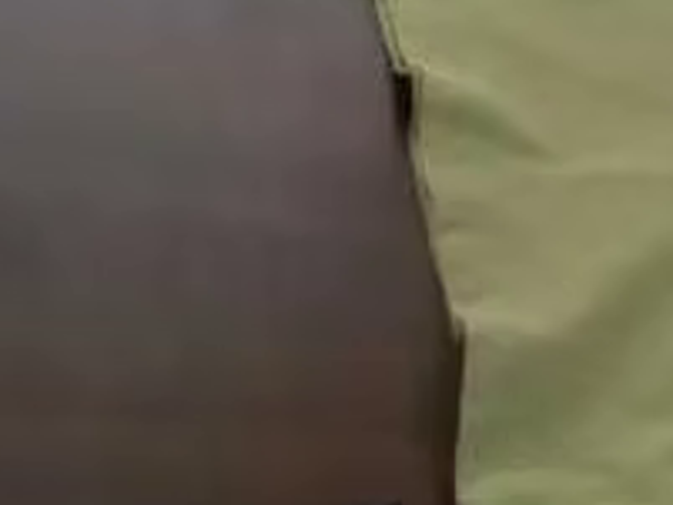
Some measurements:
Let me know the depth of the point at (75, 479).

23 cm

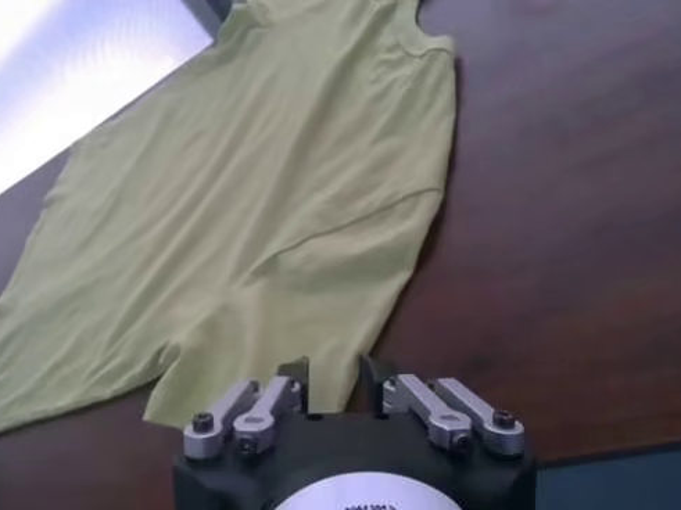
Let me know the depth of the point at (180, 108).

52 cm

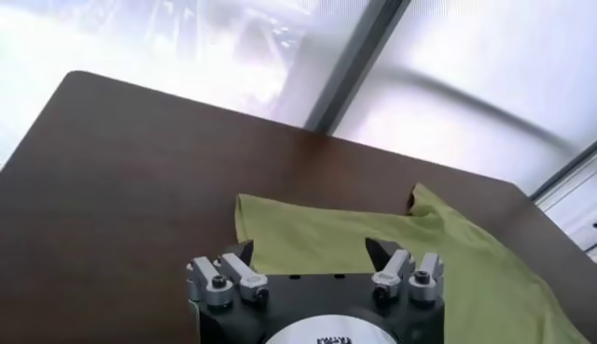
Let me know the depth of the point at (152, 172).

39 cm

